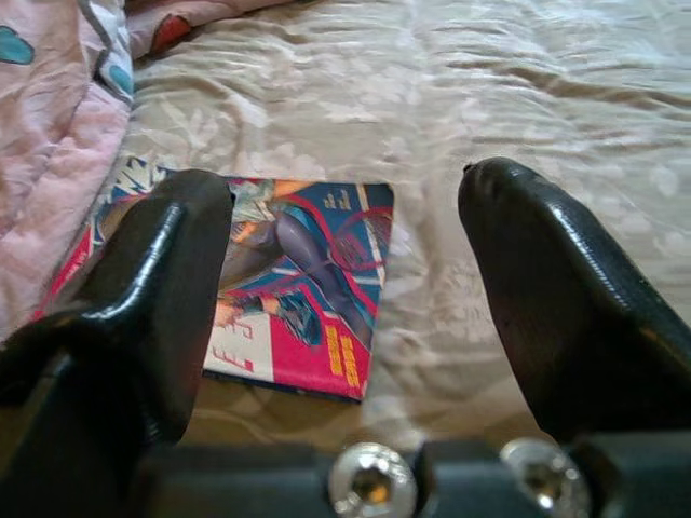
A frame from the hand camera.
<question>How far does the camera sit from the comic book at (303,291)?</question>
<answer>~26.9 centimetres</answer>
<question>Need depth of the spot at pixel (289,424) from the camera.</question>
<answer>~24.6 centimetres</answer>
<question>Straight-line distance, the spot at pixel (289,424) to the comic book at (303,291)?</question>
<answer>~7.7 centimetres</answer>
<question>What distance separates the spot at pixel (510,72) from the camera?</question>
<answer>~44.9 centimetres</answer>
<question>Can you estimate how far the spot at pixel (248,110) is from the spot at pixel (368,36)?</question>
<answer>~19.0 centimetres</answer>
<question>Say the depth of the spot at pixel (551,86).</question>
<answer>~43.3 centimetres</answer>
